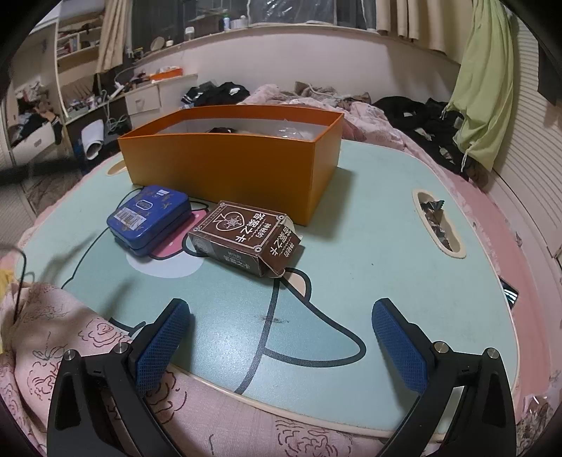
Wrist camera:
Okay, and how long is the brown card box located at (250, 238)?
1) 0.015 m
2) 0.032 m
3) 0.067 m
3) 0.067 m
What would you say the width of the brown card box located at (250, 238) is?
1) 0.016 m
2) 0.026 m
3) 0.042 m
4) 0.068 m
3) 0.042 m
What's farther from the viewpoint: the brown card box located at (250, 238) or the black cloth located at (227, 94)?
1) the brown card box
2) the black cloth
2) the black cloth
Please determine how far apart the brown card box located at (250, 238) and the orange box located at (283, 175) are.
1) 0.029 m
2) 0.089 m
3) 0.051 m
4) 0.017 m
3) 0.051 m
